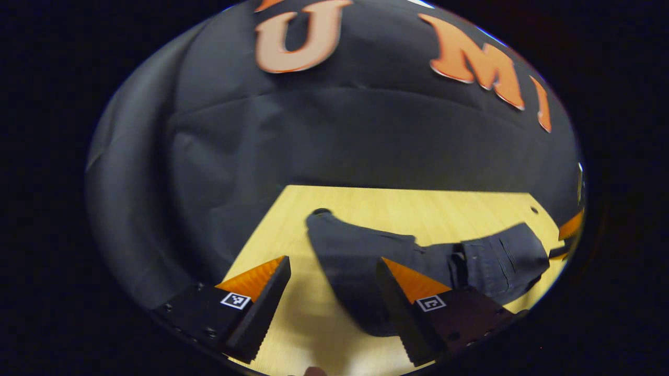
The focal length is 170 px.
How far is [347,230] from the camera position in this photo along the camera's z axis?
366 millimetres

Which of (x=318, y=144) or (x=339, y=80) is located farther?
(x=318, y=144)

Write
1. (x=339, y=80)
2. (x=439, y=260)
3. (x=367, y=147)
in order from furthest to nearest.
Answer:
(x=367, y=147) > (x=339, y=80) > (x=439, y=260)

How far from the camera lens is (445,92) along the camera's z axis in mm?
271

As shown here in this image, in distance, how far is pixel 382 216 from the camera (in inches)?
17.28

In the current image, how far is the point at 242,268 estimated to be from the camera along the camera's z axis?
0.867 ft

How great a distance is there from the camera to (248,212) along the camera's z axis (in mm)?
608

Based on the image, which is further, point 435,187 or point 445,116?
point 435,187

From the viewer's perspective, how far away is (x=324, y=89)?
0.362m

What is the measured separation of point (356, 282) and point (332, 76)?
51.9 cm

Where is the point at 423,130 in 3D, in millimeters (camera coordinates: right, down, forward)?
(246, -191, 383)

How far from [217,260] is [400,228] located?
732mm

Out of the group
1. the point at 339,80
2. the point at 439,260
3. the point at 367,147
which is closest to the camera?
the point at 439,260

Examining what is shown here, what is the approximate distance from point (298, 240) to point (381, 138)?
37.6cm

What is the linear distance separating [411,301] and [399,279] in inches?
1.17

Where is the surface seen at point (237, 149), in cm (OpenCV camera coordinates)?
(-33.6, -16.6, 49.5)

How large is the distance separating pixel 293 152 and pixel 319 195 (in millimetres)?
183

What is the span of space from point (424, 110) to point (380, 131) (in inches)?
5.69

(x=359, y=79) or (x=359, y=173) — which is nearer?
(x=359, y=79)

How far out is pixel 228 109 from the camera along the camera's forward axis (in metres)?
0.398

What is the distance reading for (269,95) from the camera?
0.391 metres

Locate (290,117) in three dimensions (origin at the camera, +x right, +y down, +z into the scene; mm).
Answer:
(-127, -249, 440)

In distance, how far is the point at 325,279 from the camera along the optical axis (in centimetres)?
26.0
